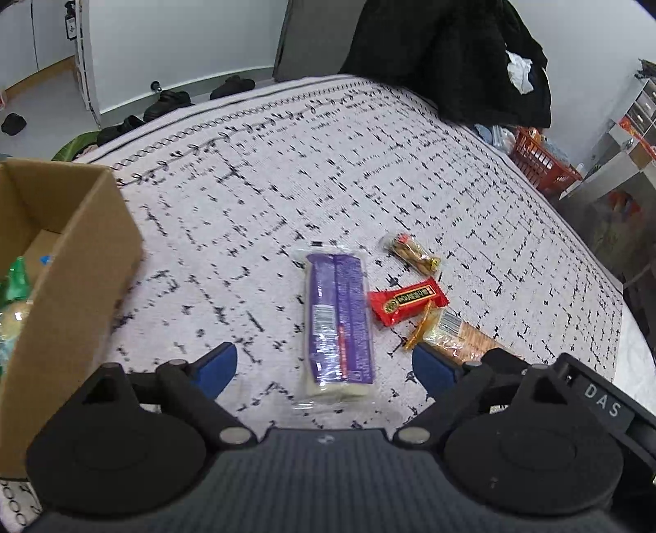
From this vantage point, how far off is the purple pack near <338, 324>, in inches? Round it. About 8 in.
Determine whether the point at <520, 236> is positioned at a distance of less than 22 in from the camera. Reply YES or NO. YES.
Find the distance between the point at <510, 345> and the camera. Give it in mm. About 246 mm.
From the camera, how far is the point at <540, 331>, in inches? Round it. About 10 in.
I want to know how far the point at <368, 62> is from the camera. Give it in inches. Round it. About 18 in.
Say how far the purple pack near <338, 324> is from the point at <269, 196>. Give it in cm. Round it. About 15 cm.
